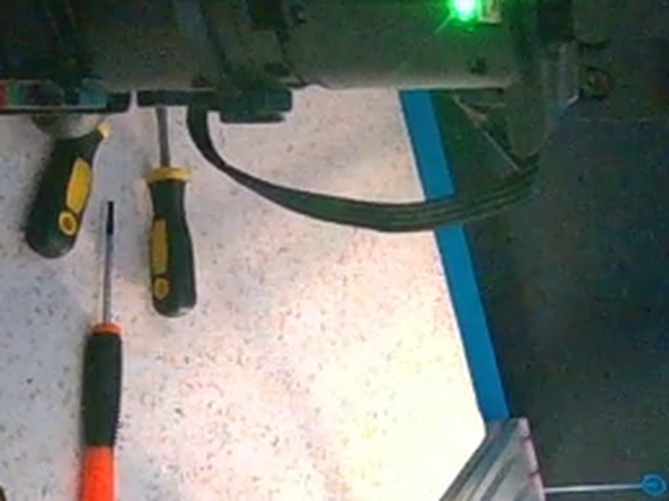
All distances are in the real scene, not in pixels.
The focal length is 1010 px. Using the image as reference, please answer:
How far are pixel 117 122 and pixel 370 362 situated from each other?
0.218m

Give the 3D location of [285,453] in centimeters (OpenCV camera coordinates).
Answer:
(-2.3, 9.7, 47.5)

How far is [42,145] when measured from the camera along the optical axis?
0.376 m

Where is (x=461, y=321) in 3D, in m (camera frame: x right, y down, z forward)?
(0.089, 0.050, 0.702)

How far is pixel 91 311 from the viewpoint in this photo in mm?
383

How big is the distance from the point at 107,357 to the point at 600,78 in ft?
0.785

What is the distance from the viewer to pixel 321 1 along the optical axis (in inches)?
8.11

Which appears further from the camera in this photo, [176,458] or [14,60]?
[176,458]

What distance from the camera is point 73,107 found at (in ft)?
0.802

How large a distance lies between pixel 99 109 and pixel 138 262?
5.94 inches

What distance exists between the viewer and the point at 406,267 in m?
0.619

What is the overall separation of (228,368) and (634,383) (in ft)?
1.203

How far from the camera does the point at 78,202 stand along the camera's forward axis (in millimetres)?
365

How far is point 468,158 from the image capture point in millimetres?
706

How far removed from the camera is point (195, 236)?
44.4cm

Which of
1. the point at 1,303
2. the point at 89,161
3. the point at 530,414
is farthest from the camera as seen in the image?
the point at 530,414

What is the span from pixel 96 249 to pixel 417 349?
0.900ft

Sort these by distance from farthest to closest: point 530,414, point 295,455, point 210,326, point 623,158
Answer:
point 530,414
point 623,158
point 295,455
point 210,326

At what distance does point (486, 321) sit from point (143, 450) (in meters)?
0.395

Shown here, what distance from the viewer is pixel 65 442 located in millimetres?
360

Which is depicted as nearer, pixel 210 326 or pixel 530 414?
pixel 210 326

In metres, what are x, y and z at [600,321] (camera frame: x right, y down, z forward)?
(0.187, 0.050, 0.702)
